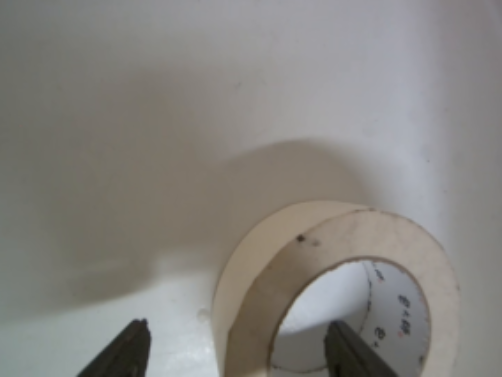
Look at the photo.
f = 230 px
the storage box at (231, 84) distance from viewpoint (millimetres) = 106
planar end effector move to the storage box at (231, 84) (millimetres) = 3 left, 85 up
